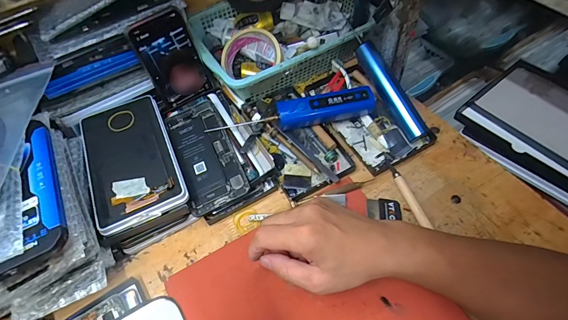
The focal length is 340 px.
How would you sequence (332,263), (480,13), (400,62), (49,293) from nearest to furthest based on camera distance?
(332,263) → (49,293) → (400,62) → (480,13)

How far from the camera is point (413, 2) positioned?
389mm

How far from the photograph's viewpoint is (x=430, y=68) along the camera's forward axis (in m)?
0.645

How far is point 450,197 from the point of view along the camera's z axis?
1.343ft

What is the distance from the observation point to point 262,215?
41.2 centimetres

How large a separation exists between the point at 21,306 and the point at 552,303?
0.492 metres

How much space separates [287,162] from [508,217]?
0.271 meters

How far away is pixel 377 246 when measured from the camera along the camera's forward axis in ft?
1.020

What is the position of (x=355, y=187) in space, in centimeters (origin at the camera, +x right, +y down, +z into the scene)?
(8.9, 3.4, 41.6)

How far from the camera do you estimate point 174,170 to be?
0.395m

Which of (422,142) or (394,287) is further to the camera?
(422,142)

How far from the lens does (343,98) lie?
43.9cm

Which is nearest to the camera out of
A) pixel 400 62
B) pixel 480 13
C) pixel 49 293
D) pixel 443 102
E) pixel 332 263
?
pixel 332 263

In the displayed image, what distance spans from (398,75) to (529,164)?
0.200m

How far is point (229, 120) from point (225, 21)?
0.636ft

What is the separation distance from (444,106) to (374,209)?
30.8 centimetres

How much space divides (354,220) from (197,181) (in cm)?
20.1

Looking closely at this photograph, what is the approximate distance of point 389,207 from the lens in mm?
403

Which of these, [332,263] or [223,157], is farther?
[223,157]

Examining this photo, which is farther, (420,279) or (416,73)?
(416,73)

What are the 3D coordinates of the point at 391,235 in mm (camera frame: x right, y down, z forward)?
(102, 72, 320)

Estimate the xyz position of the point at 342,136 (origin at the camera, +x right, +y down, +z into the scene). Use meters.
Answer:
(0.080, -0.032, 0.461)

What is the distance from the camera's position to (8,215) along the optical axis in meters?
0.288
